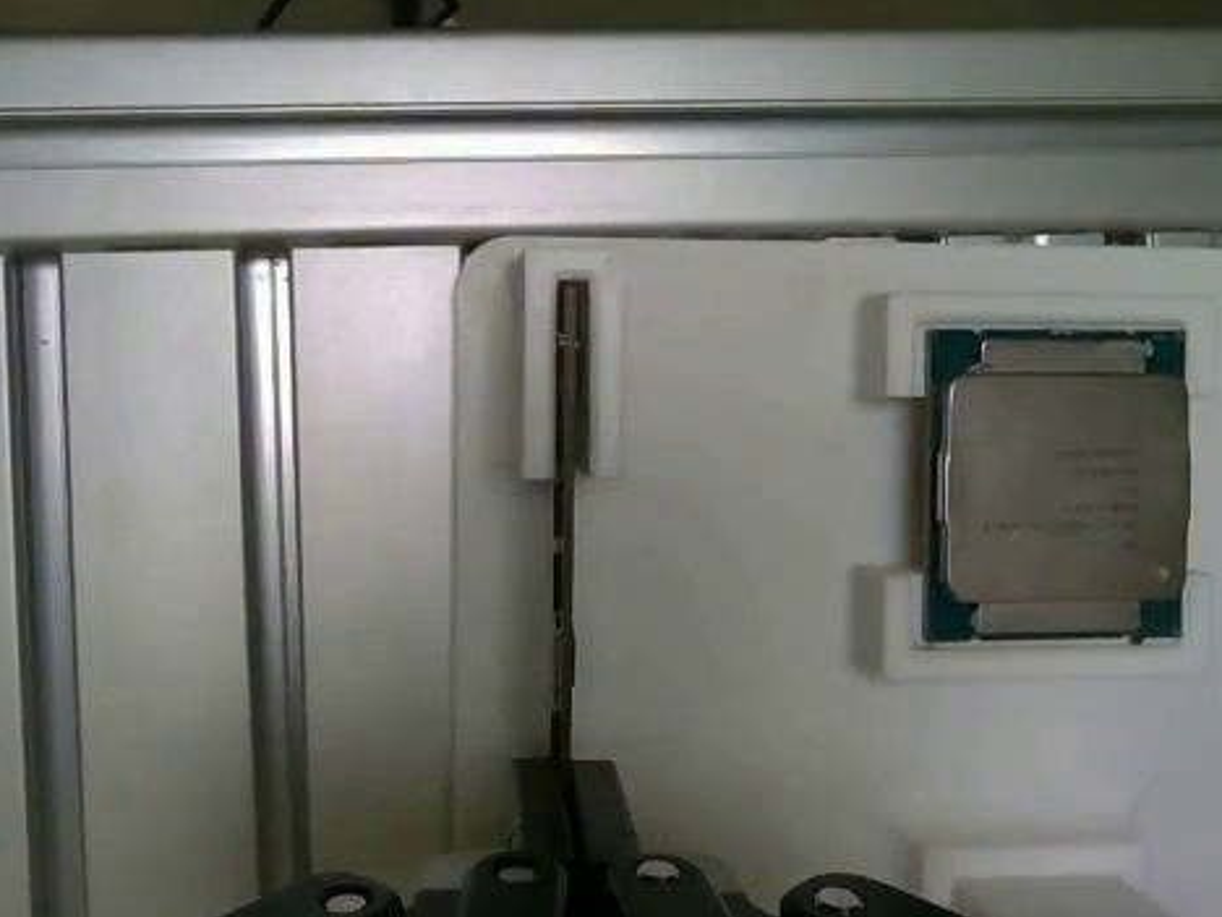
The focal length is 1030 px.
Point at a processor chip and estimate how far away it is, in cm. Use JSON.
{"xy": [1061, 466], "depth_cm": 16.9}
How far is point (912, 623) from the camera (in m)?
0.172
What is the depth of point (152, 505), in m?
0.181
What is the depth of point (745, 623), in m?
0.178
